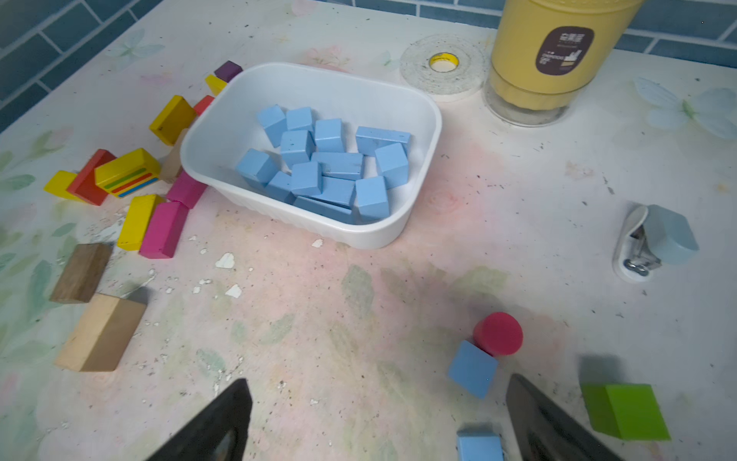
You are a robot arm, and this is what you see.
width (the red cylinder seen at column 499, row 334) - 1.4 in
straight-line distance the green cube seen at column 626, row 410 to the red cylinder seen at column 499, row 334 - 3.5 in
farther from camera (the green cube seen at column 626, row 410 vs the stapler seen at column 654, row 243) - the stapler
